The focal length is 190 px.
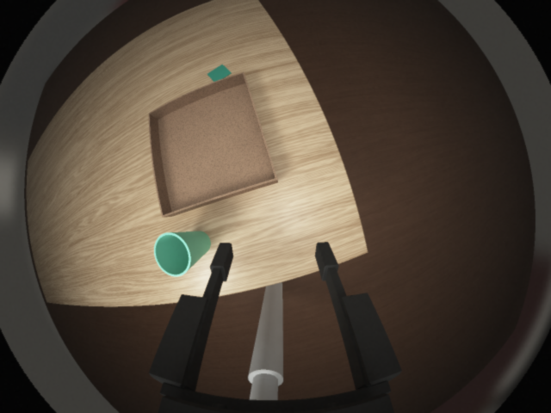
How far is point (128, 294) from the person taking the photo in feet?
1.178

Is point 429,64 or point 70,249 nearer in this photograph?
point 70,249

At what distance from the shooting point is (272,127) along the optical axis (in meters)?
0.349

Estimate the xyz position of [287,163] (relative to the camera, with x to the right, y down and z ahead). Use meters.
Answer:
(0.024, -0.082, 0.348)

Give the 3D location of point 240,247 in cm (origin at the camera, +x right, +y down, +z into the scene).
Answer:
(-6.7, 7.9, 35.0)

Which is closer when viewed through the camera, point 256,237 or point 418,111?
point 256,237

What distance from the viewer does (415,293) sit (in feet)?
3.161

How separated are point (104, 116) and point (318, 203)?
67.9 centimetres

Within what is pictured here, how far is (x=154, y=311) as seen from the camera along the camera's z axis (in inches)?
39.98

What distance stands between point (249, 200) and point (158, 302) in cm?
34.2

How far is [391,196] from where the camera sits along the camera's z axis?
97.4 centimetres

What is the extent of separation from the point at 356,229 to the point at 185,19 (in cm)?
84.2

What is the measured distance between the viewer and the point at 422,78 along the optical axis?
3.156ft

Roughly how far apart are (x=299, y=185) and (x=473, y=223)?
174.8cm

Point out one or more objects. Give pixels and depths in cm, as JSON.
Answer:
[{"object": "cup", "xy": [176, 252], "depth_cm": 29.8}, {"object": "tray", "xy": [208, 146], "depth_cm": 35.0}, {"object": "tile", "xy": [219, 73], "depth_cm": 35.1}]

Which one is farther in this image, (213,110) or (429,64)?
(429,64)

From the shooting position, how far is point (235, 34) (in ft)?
1.159

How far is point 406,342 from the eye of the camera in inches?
37.79
